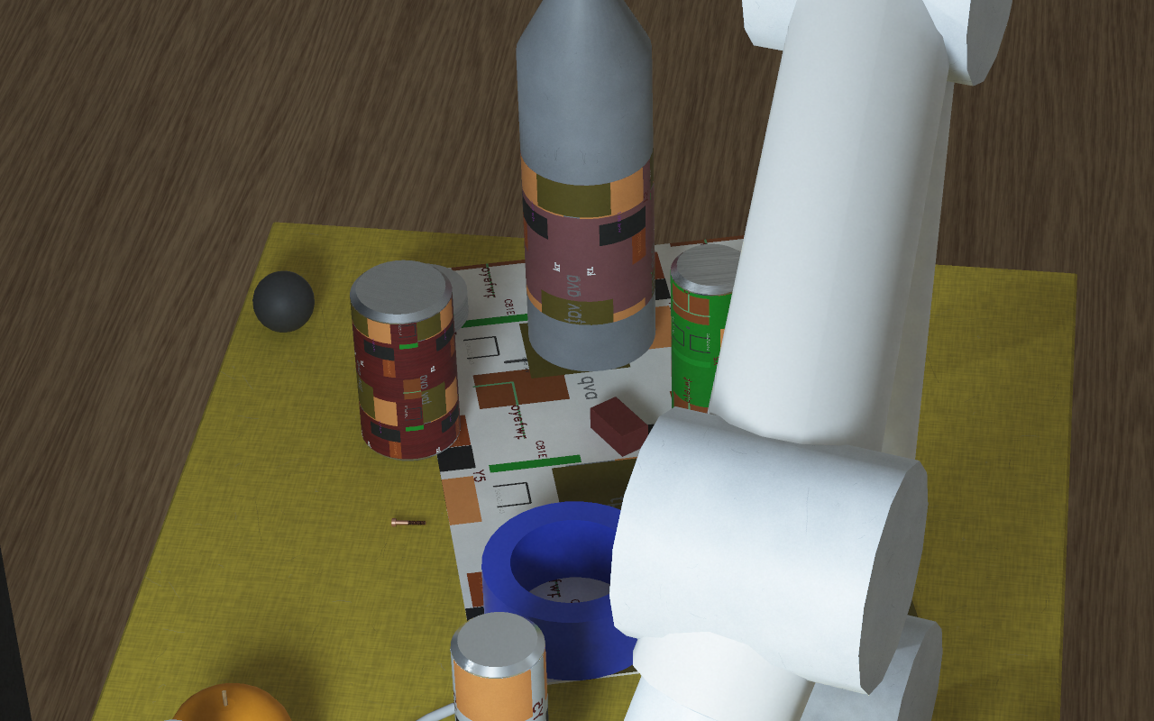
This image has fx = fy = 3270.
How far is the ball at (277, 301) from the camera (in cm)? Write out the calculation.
Actual size ≈ 4.2 cm
Opposite edges: (252, 301), (314, 301)
Size in pixels = 314 - 252 = 62 px
Depth = focal length · actual size / size in pixels = 3270 · 4.2 / 62 = 221.5 cm
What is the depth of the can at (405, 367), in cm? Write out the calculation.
Actual size ≈ 13.3 cm
Opposite edges: (398, 260), (412, 460)
Size in pixels = √((412 - 398)² + (460 - 260)²) = 200 px
Depth = focal length · actual size / size in pixels = 3270 · 13.3 / 200 = 217.5 cm
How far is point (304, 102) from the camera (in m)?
4.20
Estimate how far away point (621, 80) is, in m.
2.08
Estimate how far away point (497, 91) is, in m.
4.21
